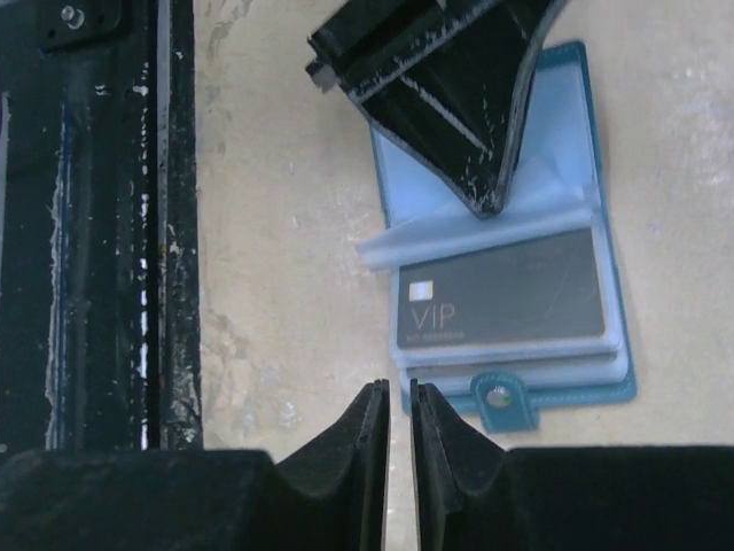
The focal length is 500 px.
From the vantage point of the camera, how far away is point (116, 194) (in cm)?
31.9

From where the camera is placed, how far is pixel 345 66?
0.163 m

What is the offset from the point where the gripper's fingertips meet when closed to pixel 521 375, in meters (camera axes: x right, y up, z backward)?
(0.058, -0.006, -0.065)

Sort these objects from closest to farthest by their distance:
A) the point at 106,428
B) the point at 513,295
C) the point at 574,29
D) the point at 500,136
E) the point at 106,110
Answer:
1. the point at 500,136
2. the point at 513,295
3. the point at 574,29
4. the point at 106,428
5. the point at 106,110

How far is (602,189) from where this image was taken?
21.7 cm

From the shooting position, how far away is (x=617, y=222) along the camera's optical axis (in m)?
0.215

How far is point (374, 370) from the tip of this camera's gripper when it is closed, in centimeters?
10.3

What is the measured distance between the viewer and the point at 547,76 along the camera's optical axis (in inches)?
9.12

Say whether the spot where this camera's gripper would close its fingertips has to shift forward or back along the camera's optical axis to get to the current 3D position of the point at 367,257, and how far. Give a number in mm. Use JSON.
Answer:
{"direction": "forward", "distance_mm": 86}

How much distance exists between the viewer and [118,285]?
12.16 inches

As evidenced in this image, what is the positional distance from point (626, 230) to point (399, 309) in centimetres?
10.8

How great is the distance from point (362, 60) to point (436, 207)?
8.8 centimetres

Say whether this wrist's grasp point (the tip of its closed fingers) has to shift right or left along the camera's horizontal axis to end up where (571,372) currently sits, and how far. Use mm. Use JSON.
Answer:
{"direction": "right", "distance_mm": 76}

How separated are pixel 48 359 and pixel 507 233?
0.283 meters

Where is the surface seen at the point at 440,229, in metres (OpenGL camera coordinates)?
(0.034, 0.021, -0.225)

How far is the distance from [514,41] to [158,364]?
253 millimetres

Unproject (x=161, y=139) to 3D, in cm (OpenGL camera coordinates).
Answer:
(-12.7, 8.4, -31.9)

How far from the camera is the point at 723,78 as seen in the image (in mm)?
206

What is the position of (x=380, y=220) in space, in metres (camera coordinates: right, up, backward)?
(0.007, 0.028, -0.256)

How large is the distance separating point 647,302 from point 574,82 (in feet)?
0.353

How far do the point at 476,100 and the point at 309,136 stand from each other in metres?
0.125

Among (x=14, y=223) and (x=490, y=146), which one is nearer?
(x=490, y=146)

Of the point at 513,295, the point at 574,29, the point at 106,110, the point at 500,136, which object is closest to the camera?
the point at 500,136

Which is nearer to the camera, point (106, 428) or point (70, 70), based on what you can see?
point (106, 428)

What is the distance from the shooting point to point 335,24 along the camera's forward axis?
0.496 ft

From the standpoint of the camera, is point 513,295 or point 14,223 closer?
point 513,295

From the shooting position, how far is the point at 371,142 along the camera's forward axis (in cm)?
26.4
